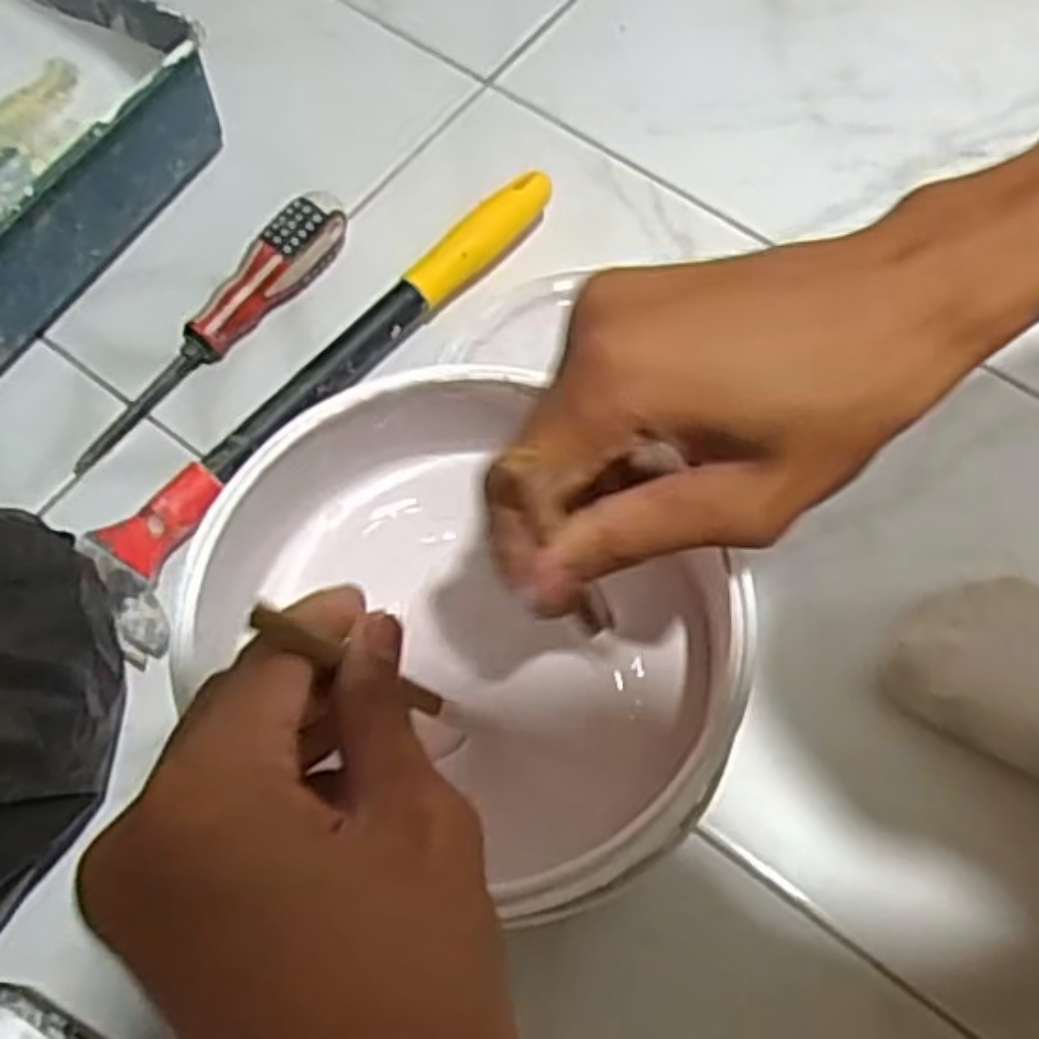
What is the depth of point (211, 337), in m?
0.57
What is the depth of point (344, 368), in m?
0.54
